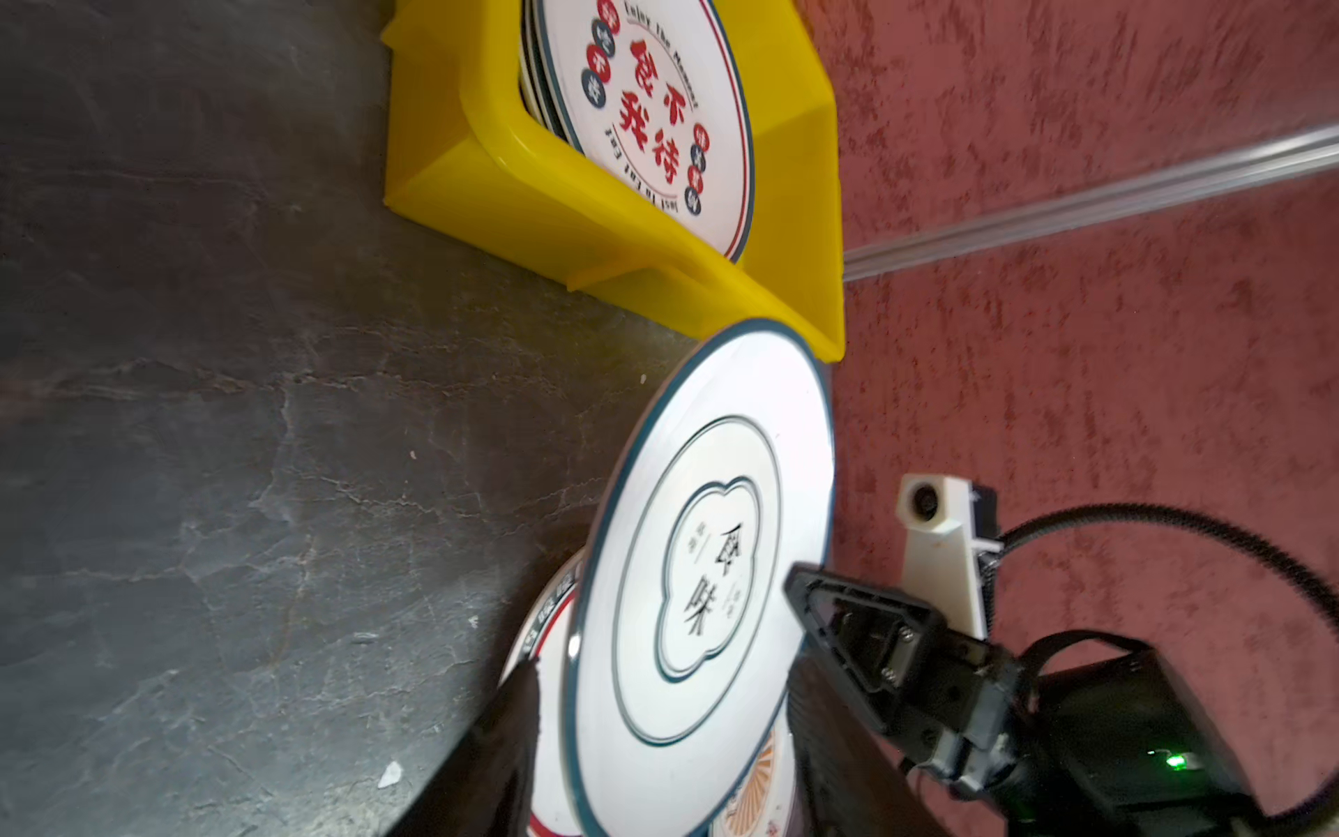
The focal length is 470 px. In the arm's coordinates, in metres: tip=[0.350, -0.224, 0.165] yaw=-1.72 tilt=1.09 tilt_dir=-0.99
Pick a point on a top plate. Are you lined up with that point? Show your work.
Top plate: pixel (685, 632)
Where the gripper would land if lowered vertically: (570, 656)
Offset right in the image ≈ 0.065 m
Offset up in the image ≈ -0.010 m (measured parallel to the ground, though from here the point appears above the landing spot)
Image right, in the arm's axes = (cos(yaw), sin(yaw)) = (cos(-1.72), sin(-1.72)) = (-0.149, -0.989)
Image up, in the arm's axes = (-sin(yaw), cos(yaw)) = (0.989, -0.149)
Move = offset right × image right + offset up × image up = 0.065 × (-0.149, -0.989) + (-0.010) × (0.989, -0.149) = (-0.020, -0.063) m
Goal = tip + move = (0.350, -0.224) + (-0.020, -0.063) = (0.330, -0.287) m
Length of the move = √((-0.020)² + (-0.063)²) = 0.066 m
Lined up (within 0.02 m)? 0.066 ≥ 0.02, so no
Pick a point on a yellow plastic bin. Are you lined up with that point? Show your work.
Yellow plastic bin: pixel (485, 178)
Where the gripper would land if lowered vertically: (570, 656)
Offset right in the image ≈ 0.005 m (measured parallel to the ground, though from here the point appears left of the landing spot)
Offset up in the image ≈ 0.141 m
Image right, in the arm's axes = (cos(yaw), sin(yaw)) = (cos(-1.72), sin(-1.72)) = (-0.149, -0.989)
Image up, in the arm's axes = (-sin(yaw), cos(yaw)) = (0.989, -0.149)
Move = offset right × image right + offset up × image up = 0.005 × (-0.149, -0.989) + 0.141 × (0.989, -0.149) = (0.139, -0.026) m
Goal = tip + move = (0.350, -0.224) + (0.139, -0.026) = (0.489, -0.250) m
Length of the move = √(0.139² + (-0.026)²) = 0.141 m
Lined up (within 0.02 m)? 0.141 ≥ 0.02, so no
